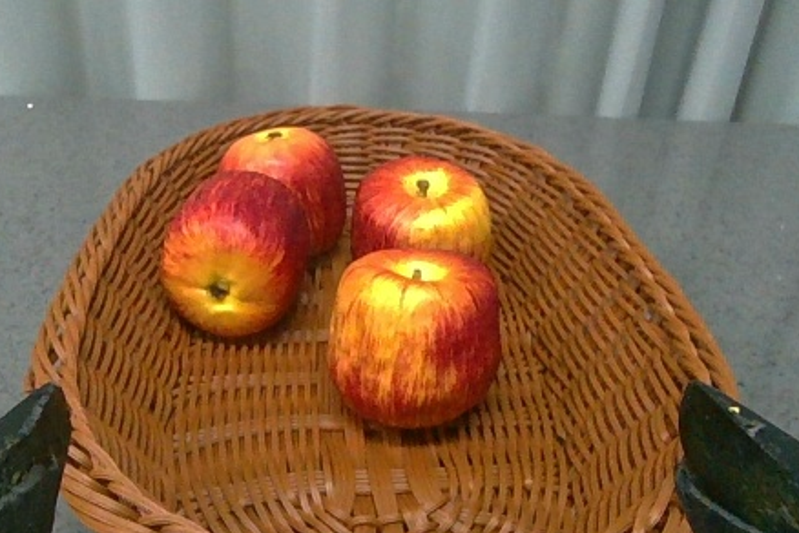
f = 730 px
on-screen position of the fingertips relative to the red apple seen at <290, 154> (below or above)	below
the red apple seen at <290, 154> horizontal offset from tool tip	0.01m to the left
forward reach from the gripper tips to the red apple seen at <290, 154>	0.26m
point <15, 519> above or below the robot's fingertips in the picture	below
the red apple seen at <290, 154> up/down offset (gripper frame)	0.08m down
